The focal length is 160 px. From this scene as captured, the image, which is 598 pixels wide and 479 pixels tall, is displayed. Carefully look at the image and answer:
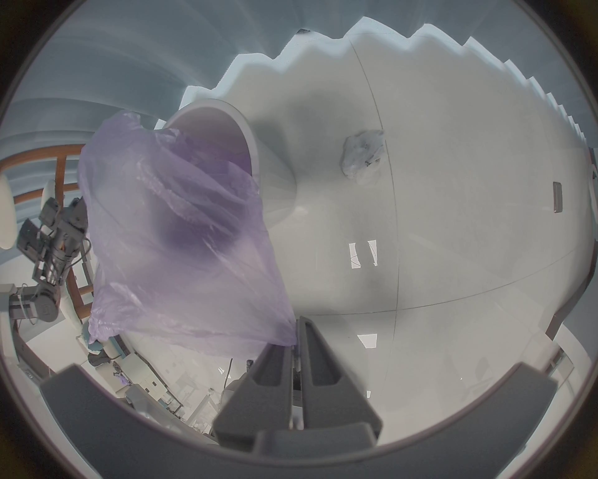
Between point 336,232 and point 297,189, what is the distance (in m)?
0.14

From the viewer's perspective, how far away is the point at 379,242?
0.36 metres

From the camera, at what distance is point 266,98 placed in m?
0.34

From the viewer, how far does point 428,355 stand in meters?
0.39

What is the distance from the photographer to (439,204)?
299mm

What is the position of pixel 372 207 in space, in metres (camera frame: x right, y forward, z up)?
(0.170, 0.344, 0.074)

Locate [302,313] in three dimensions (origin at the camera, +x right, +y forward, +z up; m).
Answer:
(0.012, 0.458, -0.221)

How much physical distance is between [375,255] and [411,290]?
14.5 cm

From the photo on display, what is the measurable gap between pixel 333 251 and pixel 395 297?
213 millimetres

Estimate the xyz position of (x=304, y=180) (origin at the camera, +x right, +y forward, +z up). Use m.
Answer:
(0.015, 0.372, 0.142)

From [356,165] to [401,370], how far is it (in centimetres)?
69.0

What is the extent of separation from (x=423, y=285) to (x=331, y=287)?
0.815 ft

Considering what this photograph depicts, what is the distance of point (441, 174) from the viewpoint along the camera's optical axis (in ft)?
0.93

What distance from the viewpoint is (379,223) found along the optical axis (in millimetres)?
347

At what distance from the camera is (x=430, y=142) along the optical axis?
0.900ft

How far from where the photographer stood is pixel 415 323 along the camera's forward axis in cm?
37.6

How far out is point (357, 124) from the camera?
31.3cm

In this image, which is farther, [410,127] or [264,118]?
[264,118]

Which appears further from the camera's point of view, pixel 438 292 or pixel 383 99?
pixel 438 292

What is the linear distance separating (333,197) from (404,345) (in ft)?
1.66
